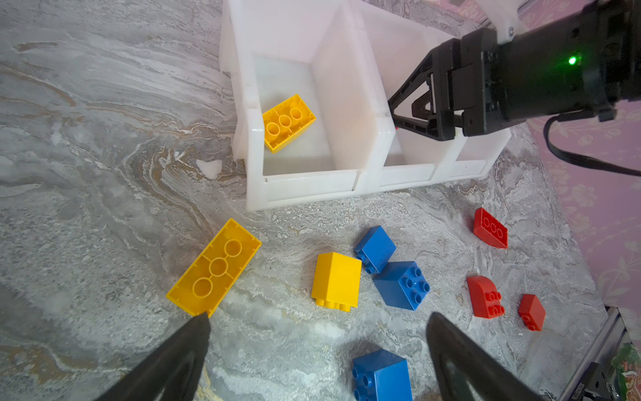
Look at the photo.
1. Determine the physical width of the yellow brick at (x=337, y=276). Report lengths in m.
Roughly 0.042 m.
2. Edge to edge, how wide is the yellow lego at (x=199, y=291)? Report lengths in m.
Something like 0.032 m.
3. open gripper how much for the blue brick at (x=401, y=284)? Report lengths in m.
About 0.048 m.
